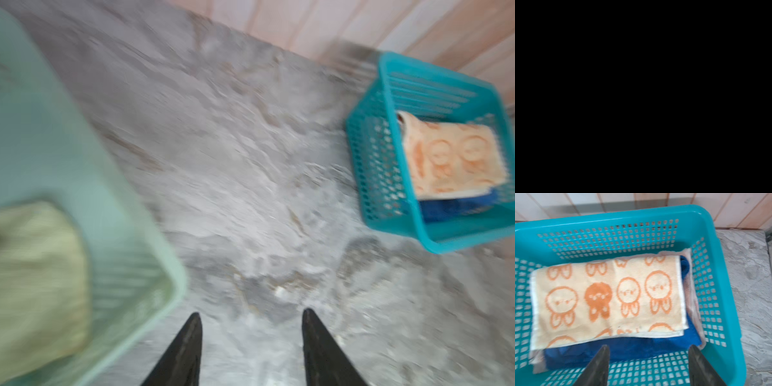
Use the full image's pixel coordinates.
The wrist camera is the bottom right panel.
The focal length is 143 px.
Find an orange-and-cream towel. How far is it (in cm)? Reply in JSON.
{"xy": [608, 298], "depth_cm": 26.6}
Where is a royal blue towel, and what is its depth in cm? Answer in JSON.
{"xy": [622, 352], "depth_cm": 25.6}
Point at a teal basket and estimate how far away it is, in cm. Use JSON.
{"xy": [609, 219], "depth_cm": 23.5}
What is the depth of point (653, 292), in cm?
23.9
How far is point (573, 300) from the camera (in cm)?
25.0
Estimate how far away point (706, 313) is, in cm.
24.5
